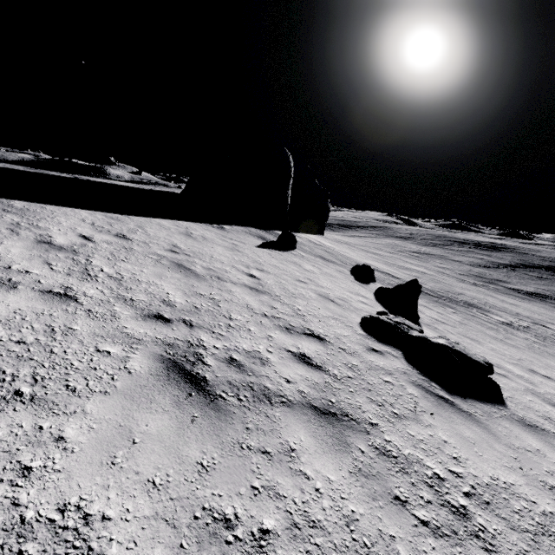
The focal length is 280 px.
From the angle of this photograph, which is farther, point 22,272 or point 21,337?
point 22,272

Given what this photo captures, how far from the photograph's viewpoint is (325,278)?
445 inches

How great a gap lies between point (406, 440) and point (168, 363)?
300 cm

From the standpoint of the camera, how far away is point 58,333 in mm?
3174

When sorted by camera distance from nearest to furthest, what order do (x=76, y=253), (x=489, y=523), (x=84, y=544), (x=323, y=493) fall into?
(x=84, y=544)
(x=323, y=493)
(x=489, y=523)
(x=76, y=253)

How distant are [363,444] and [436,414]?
5.88 feet

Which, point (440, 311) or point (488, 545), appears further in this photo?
point (440, 311)

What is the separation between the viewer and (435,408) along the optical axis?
4297 millimetres

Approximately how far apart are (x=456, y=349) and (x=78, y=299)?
7400mm

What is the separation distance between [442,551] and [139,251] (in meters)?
7.29

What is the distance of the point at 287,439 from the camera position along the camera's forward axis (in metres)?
2.79

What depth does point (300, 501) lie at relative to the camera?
2.22m

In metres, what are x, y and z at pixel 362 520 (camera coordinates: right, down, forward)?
(0.69, 1.96, 2.24)

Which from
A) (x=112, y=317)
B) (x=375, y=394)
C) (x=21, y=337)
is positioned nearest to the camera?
(x=21, y=337)

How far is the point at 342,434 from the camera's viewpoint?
3.11 m

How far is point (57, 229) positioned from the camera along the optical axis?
6531 mm

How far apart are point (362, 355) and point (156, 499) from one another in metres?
4.16

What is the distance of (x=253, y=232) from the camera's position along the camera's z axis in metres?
16.8

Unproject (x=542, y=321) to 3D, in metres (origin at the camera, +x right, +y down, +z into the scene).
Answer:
(18.21, 3.01, 19.08)

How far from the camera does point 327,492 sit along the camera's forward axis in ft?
7.80

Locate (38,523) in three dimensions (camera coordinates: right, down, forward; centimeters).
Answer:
(-138, 142, 160)

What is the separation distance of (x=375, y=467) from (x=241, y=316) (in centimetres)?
321
